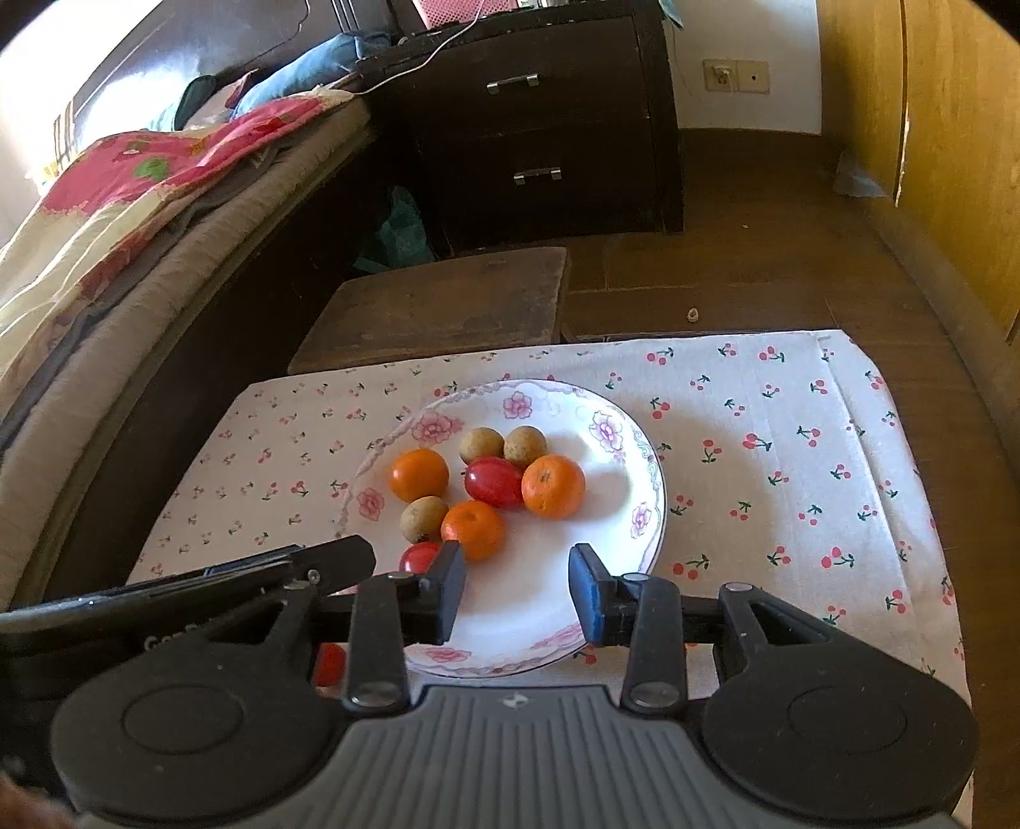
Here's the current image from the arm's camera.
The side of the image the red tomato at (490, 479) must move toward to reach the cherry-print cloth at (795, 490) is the right.
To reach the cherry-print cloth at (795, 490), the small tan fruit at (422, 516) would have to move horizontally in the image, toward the right.
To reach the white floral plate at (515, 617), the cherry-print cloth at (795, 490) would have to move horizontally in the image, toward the left.
